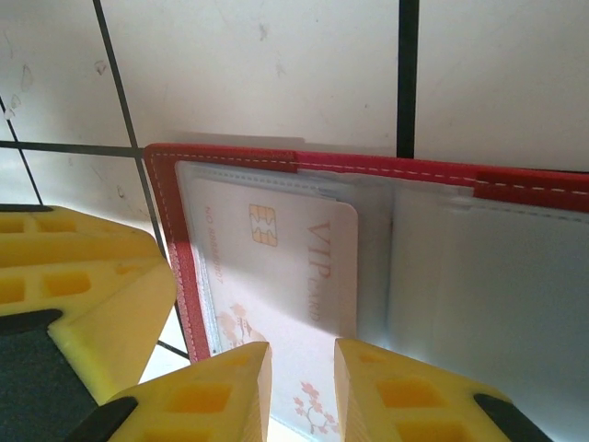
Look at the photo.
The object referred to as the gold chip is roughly 0.012 metres long.
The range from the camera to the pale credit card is 0.105 metres.
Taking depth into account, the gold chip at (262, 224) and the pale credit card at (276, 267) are 0.013 metres apart.
